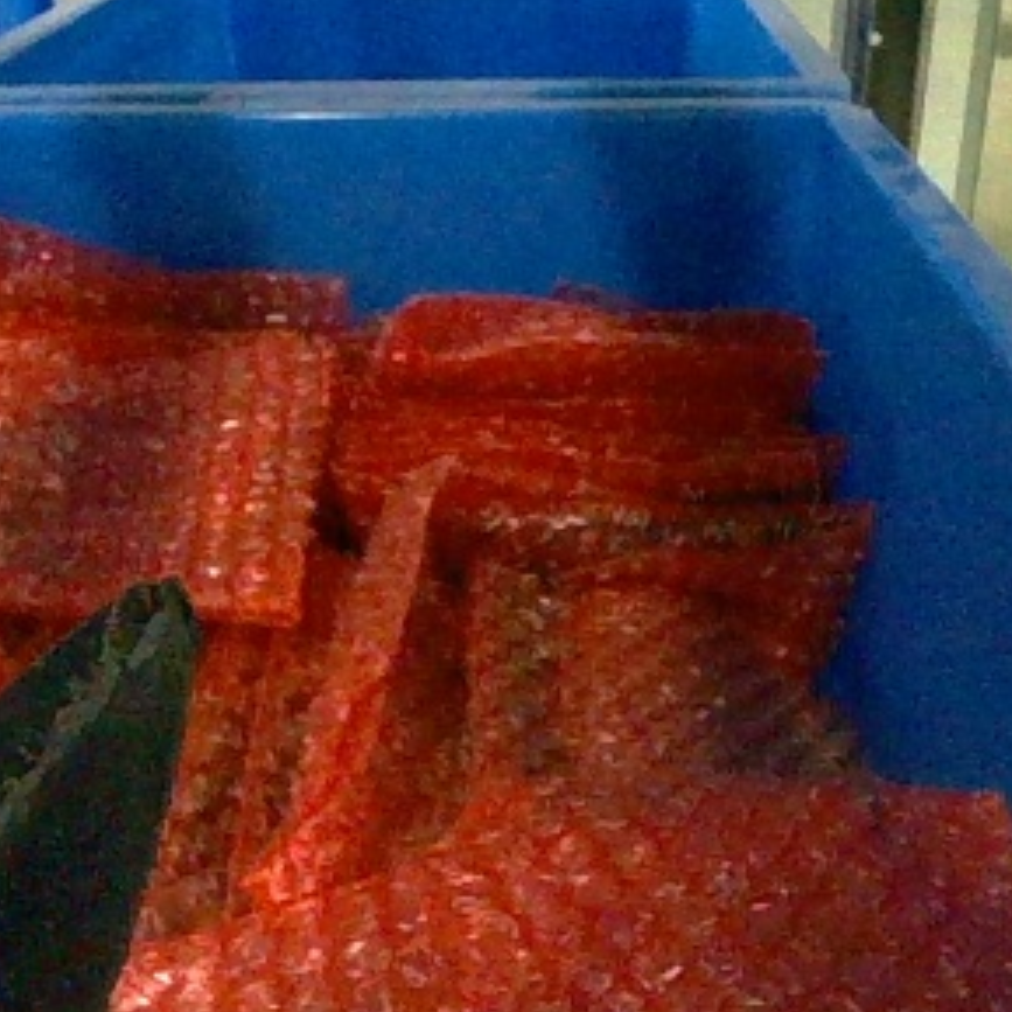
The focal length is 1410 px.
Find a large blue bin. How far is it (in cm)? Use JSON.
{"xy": [246, 15], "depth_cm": 92.4}
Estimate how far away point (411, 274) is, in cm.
50.3
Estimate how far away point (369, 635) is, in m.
0.317
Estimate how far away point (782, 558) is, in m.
0.397
